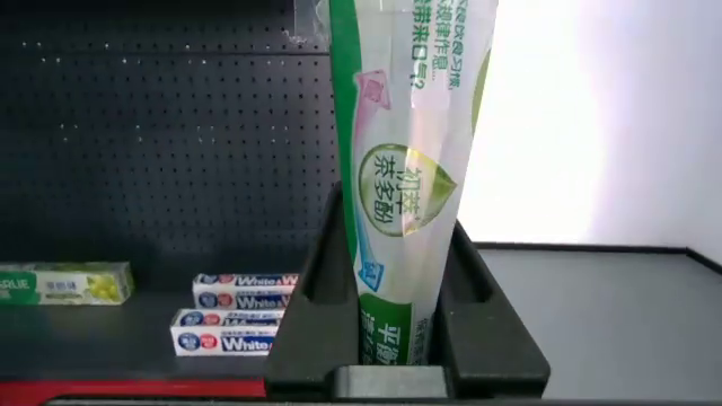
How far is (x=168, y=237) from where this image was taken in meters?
0.679

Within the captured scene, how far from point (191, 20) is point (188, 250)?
0.397 meters

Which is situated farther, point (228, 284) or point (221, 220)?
point (221, 220)

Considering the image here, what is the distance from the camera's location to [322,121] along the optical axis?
0.604 metres

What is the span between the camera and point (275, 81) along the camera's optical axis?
1.907 feet

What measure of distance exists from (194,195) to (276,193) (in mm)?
147

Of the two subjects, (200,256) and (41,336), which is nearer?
(41,336)

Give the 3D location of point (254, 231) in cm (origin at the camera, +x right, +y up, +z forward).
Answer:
(-19.2, -5.6, 67.2)

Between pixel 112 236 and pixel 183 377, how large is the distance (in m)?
0.367

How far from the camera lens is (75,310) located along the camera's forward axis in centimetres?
57.6

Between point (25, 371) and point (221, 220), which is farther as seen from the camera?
point (221, 220)

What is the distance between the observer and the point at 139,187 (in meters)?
0.641

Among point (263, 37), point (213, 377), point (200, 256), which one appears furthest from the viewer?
point (200, 256)

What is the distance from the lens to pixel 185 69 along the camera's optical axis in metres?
0.572

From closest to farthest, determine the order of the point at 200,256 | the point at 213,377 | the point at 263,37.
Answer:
the point at 213,377
the point at 263,37
the point at 200,256

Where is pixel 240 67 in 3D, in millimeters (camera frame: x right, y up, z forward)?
(-186, 210, 573)

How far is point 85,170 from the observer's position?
2.061 ft

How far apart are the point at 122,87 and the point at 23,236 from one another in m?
0.366

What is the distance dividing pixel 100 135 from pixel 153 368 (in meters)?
0.391

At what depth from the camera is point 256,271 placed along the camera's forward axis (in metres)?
0.698

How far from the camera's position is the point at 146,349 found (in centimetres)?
49.7

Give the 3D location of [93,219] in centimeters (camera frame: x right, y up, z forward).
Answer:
(-48.7, -3.3, 66.5)

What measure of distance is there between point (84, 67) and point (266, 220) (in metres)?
0.371
